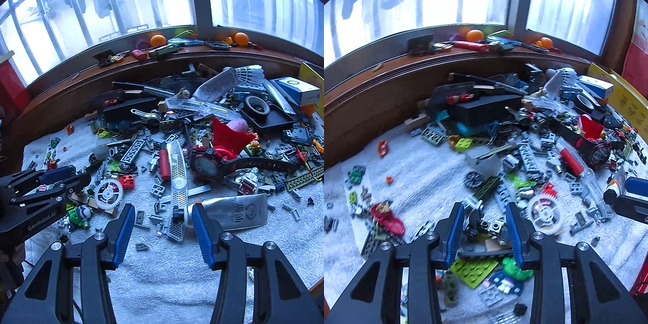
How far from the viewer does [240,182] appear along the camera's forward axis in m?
0.166

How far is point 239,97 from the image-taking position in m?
0.239

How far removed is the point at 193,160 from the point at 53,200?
0.500 feet

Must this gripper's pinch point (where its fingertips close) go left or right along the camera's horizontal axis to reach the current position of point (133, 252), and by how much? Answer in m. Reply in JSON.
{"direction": "left", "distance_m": 0.034}

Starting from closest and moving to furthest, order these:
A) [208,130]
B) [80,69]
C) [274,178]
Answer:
1. [274,178]
2. [208,130]
3. [80,69]

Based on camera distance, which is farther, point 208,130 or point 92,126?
point 92,126

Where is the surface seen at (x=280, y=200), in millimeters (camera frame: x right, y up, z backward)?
(149, -47, -146)

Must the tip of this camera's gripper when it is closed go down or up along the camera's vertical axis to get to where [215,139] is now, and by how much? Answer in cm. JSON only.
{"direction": "up", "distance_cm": 7.1}

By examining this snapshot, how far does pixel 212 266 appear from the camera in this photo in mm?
62

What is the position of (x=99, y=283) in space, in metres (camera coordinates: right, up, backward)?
(-0.026, -0.049, -0.044)

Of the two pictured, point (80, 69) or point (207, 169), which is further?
point (80, 69)

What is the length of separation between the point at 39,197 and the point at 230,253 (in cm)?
16.8

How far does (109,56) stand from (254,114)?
31.8cm

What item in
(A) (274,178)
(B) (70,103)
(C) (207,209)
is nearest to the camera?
(C) (207,209)

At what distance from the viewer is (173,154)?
0.196 metres

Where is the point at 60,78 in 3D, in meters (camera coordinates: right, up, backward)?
(-0.303, 0.254, -0.334)

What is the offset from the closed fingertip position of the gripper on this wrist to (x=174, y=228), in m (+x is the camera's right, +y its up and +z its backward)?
(0.011, -0.028, -0.020)

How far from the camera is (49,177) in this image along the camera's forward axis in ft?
0.550

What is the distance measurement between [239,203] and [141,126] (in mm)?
183

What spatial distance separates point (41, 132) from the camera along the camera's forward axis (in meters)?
0.318

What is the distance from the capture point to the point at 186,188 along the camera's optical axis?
17.0cm

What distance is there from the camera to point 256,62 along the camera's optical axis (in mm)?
242

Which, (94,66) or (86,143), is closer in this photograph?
(86,143)

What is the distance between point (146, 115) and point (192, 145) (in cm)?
9.9

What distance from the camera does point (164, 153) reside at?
0.632ft

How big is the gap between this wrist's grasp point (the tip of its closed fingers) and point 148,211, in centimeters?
5.1

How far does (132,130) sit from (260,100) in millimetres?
231
